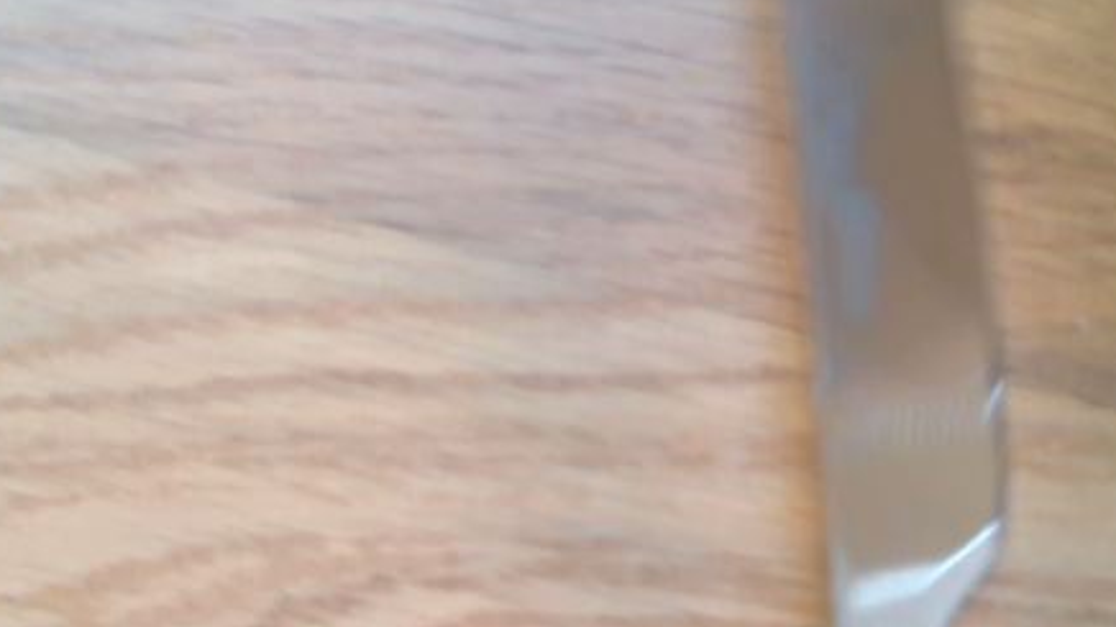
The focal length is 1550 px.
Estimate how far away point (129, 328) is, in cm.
14.5
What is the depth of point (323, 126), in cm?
14.6
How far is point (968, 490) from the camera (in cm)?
14.8
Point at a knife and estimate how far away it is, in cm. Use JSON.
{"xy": [912, 387], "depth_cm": 14.8}
